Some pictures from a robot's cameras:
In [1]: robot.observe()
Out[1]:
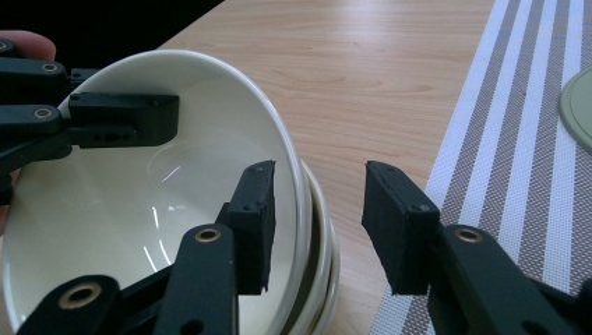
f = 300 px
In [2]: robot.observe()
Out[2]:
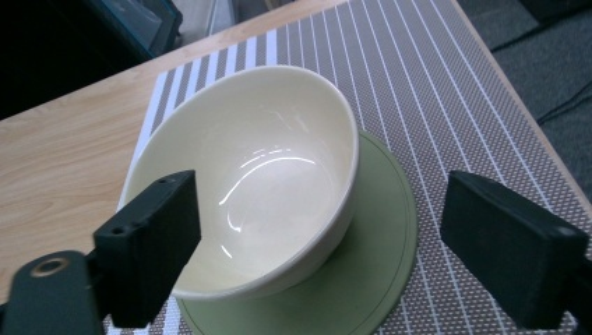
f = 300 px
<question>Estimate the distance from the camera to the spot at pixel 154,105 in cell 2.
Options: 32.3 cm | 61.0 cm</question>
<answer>32.3 cm</answer>
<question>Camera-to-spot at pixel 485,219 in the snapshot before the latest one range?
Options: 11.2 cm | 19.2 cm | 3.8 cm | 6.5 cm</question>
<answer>19.2 cm</answer>
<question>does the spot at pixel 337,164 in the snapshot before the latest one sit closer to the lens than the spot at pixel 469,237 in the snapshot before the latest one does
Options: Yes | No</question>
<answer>No</answer>
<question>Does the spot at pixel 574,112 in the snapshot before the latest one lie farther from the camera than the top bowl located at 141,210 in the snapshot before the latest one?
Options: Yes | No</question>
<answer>Yes</answer>
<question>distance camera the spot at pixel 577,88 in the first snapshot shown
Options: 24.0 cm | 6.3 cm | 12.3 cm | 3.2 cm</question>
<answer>24.0 cm</answer>
